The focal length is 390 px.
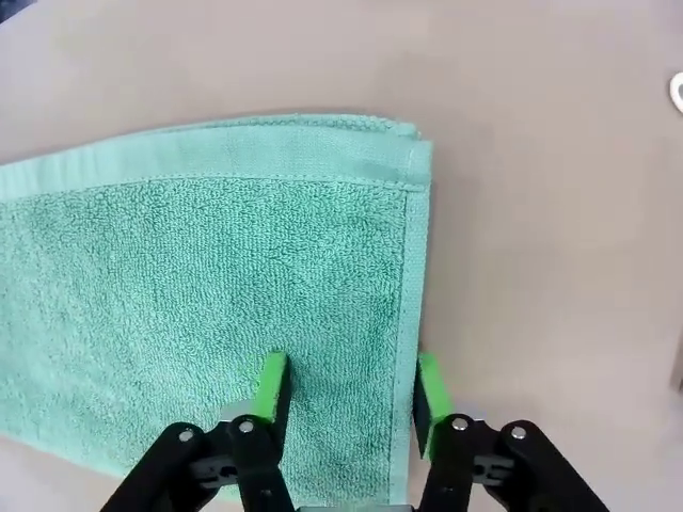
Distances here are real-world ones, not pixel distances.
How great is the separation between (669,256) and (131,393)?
0.838 feet

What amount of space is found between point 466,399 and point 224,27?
188 mm

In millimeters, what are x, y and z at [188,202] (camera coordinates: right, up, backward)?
(-56, 23, -132)

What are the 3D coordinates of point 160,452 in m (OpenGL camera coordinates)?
(-0.048, -0.050, -0.087)

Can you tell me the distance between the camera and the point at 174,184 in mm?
132

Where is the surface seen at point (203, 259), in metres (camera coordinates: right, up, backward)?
(-0.051, 0.002, -0.135)

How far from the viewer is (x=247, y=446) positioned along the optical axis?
9.1cm

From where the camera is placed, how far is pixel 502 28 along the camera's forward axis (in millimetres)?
122

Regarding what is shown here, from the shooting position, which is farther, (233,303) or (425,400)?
(233,303)

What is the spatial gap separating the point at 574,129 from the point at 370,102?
8.2cm

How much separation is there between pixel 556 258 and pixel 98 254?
19.4cm

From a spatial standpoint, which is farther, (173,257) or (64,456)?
(64,456)

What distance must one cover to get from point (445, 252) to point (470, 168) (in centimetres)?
3.3

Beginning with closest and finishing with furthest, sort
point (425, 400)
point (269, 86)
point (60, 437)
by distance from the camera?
point (425, 400)
point (269, 86)
point (60, 437)

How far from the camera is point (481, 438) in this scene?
93mm

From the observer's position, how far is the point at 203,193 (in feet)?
0.427

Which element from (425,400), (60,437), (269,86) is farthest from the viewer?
(60,437)

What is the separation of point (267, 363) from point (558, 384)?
5.06 inches

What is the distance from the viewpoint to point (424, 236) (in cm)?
12.5

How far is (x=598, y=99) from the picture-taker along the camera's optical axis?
12.3cm

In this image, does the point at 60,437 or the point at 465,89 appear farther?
the point at 60,437

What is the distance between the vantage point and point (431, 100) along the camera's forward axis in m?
0.131

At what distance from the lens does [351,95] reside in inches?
5.26
